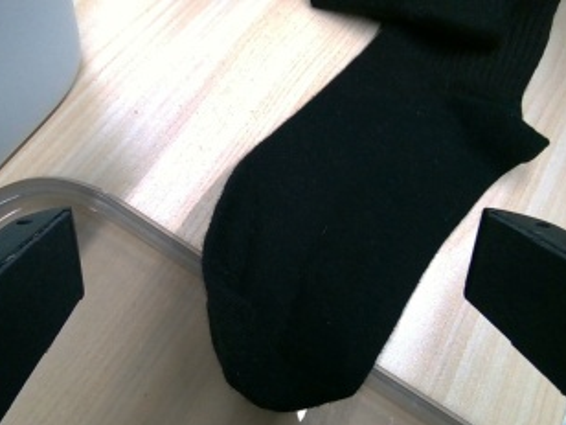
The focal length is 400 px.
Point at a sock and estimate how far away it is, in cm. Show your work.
Position in the image: (350, 194)
Edge pixels: (294, 116), (446, 234)
Apparent span = √((446 - 294)² + (234 - 116)²) = 192 px
Actual span ≈ 8.0 cm
Distance from the camera = focal length × actual span / apparent span = 400 × 8.0 / 192 = 16.7 cm
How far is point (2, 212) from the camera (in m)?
0.137
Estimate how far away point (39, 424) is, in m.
0.121
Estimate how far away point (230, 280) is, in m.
0.143
